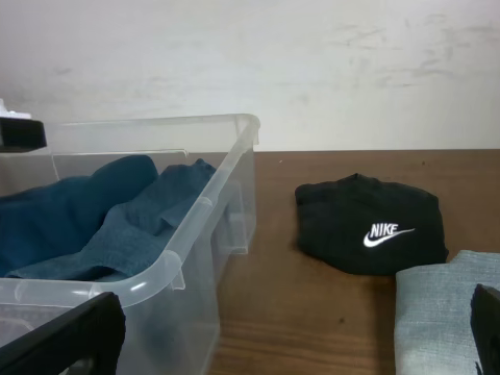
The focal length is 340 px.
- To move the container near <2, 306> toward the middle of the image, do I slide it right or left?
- right
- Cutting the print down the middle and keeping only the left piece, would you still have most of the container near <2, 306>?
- yes
